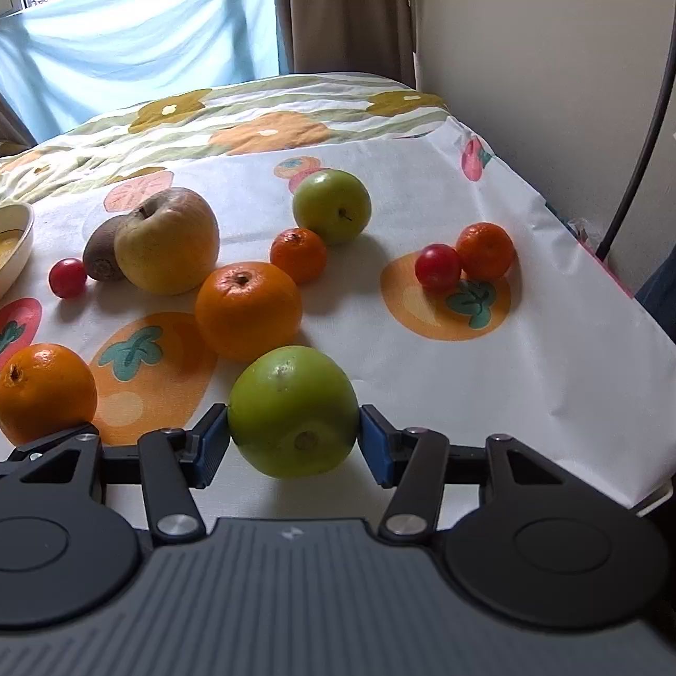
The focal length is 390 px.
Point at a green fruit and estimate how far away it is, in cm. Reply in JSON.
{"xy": [291, 410], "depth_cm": 12.1}
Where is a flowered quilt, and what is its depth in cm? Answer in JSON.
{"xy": [286, 111], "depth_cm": 93.2}
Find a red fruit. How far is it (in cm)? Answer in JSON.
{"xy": [436, 264], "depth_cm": 22.4}
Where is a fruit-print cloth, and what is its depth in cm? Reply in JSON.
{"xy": [546, 355], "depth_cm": 18.0}
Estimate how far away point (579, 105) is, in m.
0.537
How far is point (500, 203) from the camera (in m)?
0.248
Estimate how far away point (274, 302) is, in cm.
19.4
